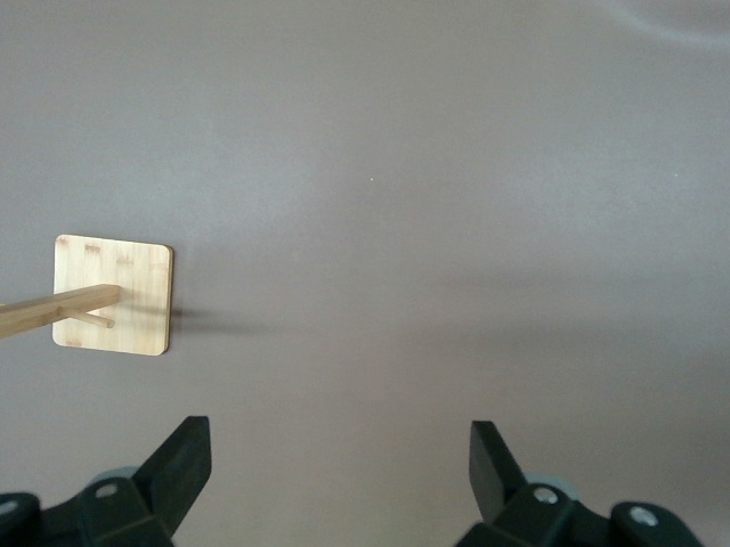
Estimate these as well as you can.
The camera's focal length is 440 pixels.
Input: How far is the spot at pixel [477, 286] from where the picture was taken? No need to be exact.
Output: 64 cm
Input: Guess how far the spot at pixel [619, 279] is from the lens. No need to be exact.
Output: 64 cm
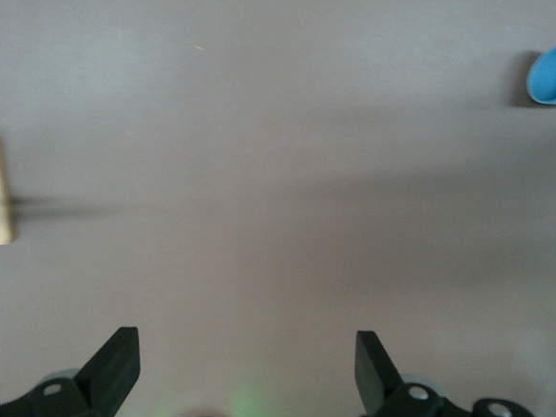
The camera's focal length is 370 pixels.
Input: How far is the spot at pixel [74, 200] from where the picture was taken? No need to be exact.
Output: 52 cm
Input: Guess how far the spot at pixel [259, 374] is from the lens. No need to be exact.
Output: 66 cm
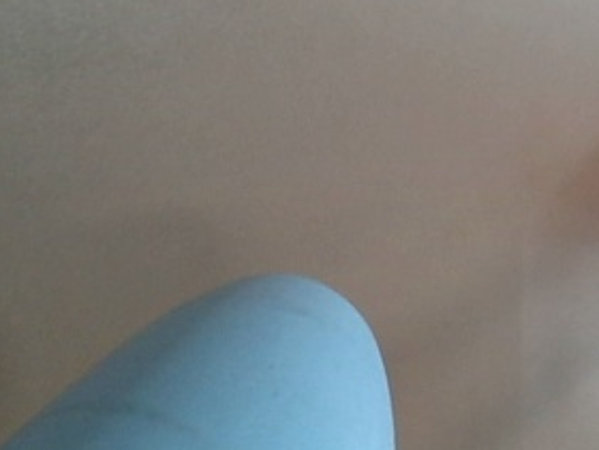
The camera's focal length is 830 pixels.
Input: How far is the spot at pixel [450, 433] from where the picture was taken? No need to be exact.
Output: 51 cm
Input: Guess how far the spot at pixel [298, 217] is from the lens. No need to be exact.
Output: 39 cm
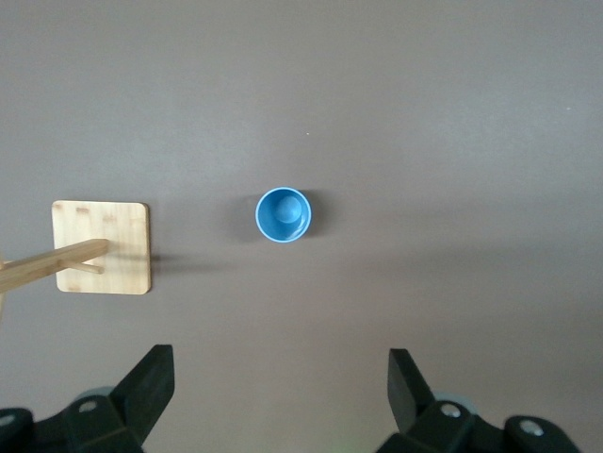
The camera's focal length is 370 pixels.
Input: How far is the spot at pixel [475, 108] from where the picture was taken? No need to be exact.
Output: 60 cm
Input: Guess how far the spot at pixel [185, 367] is from the lens. No need to be exact.
Output: 67 cm
